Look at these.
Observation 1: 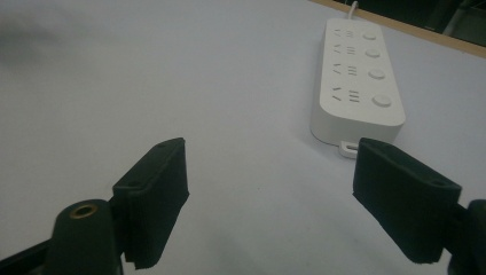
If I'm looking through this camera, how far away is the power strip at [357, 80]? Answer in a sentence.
The camera sees the power strip at [357, 80] at a depth of 0.223 metres.
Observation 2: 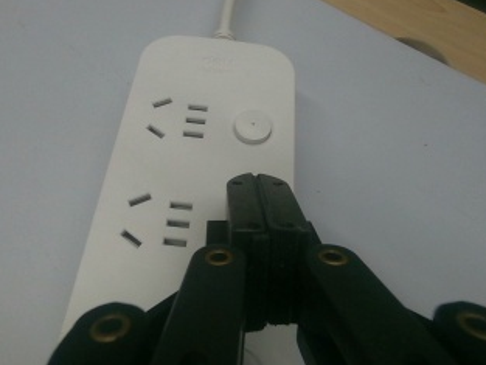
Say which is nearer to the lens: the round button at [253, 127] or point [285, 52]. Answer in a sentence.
When the round button at [253, 127] and point [285, 52] are compared by distance to the camera, the closer is the round button at [253, 127].
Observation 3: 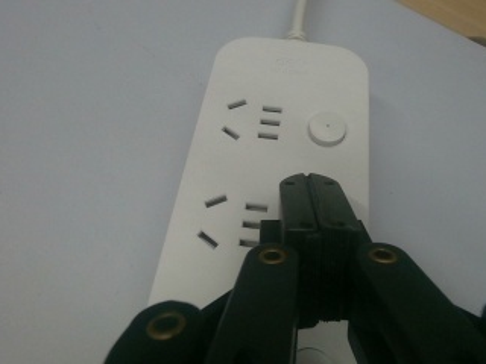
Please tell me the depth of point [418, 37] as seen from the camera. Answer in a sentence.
From the viewpoint of this photo, point [418, 37] is 0.188 metres away.
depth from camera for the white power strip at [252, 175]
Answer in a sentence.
The distance between the camera and the white power strip at [252, 175] comes out to 0.119 metres.
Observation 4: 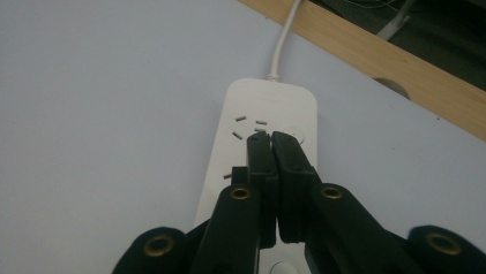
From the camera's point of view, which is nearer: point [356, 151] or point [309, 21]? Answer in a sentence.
Point [356, 151] and point [309, 21] differ in depth, and the closer of them is point [356, 151].
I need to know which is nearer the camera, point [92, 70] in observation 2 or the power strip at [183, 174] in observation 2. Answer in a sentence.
Between point [92, 70] in observation 2 and the power strip at [183, 174] in observation 2, the one closer to the camera is the power strip at [183, 174] in observation 2.
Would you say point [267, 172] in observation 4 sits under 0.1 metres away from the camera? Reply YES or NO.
YES
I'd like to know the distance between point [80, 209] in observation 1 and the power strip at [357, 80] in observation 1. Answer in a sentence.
The 3D distance between point [80, 209] in observation 1 and the power strip at [357, 80] in observation 1 comes to 0.227 metres.
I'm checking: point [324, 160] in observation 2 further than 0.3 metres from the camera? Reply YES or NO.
NO
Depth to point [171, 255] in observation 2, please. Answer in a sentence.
The z-distance from the camera to point [171, 255] in observation 2 is 0.106 metres.
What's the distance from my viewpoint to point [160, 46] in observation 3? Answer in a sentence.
Along the camera's viewing axis, point [160, 46] in observation 3 is 0.193 metres out.
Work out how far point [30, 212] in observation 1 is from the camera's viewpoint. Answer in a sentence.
Relative to the camera, point [30, 212] in observation 1 sits at a depth of 0.160 metres.
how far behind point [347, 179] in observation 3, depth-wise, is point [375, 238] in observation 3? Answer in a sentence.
The extra depth of point [375, 238] in observation 3 over point [347, 179] in observation 3 is 0.022 metres.
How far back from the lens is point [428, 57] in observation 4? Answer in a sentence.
Point [428, 57] in observation 4 lies at roughly 1.327 metres from the camera.
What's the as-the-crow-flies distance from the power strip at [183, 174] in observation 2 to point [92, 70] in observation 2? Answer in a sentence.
The segment joining the power strip at [183, 174] in observation 2 and point [92, 70] in observation 2 has a length of 0.101 metres.
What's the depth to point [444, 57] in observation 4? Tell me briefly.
Point [444, 57] in observation 4 sits 1.342 metres from the camera.
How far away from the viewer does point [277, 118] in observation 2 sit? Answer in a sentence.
The distance between the lens and point [277, 118] in observation 2 is 0.135 metres.
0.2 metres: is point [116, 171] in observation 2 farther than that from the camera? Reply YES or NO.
NO
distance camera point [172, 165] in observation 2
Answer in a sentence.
The photo places point [172, 165] in observation 2 at a depth of 0.120 metres.
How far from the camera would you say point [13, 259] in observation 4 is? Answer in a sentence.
The distance from the camera to point [13, 259] in observation 4 is 0.146 metres.
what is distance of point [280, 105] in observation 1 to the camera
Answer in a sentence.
The distance from the camera to point [280, 105] in observation 1 is 0.248 metres.
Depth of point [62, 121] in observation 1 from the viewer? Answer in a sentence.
Measured from the camera, point [62, 121] in observation 1 is 0.220 metres away.
